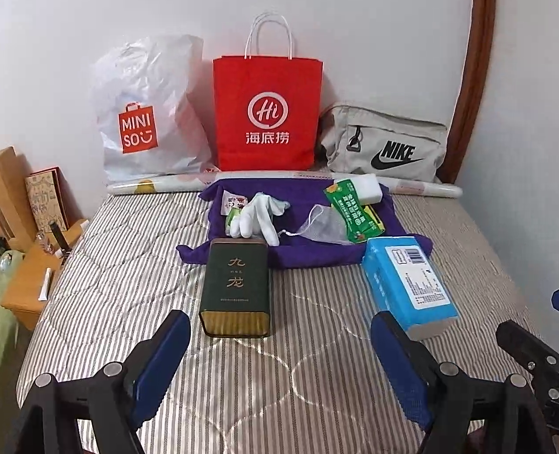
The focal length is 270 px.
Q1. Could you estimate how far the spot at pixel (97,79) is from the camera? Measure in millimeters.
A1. 425 millimeters.

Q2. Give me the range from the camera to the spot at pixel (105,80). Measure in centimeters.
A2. 42.2 centimeters.

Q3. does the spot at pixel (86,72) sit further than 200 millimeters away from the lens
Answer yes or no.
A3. Yes.

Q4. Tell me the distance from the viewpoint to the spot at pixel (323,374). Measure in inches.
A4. 11.2 inches.

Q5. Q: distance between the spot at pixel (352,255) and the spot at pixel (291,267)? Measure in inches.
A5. 3.8 inches.

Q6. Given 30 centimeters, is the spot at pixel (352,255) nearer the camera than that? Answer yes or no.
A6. No.

